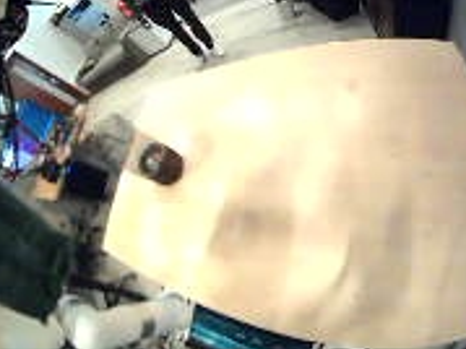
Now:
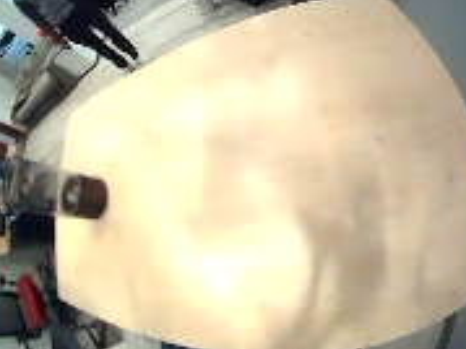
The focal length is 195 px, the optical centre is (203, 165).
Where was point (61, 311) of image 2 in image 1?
[82, 265]
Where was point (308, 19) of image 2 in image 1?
[384, 56]
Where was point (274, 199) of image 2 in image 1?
[328, 204]
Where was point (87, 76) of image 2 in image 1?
[158, 56]
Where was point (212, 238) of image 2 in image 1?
[267, 224]
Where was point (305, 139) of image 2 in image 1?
[364, 161]
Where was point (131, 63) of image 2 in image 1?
[205, 53]
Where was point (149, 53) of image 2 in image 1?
[225, 47]
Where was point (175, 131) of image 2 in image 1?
[254, 128]
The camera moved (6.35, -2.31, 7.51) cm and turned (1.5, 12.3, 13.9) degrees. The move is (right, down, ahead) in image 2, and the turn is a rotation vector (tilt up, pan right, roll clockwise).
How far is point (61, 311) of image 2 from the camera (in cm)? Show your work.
Same point in image 1: (82, 265)
Lens distortion: too large to triangulate
Depth by eye ≈ 141.9 cm
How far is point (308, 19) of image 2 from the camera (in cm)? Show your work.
Same point in image 1: (384, 56)
Lens distortion: too large to triangulate
Depth by eye ≈ 36.2 cm
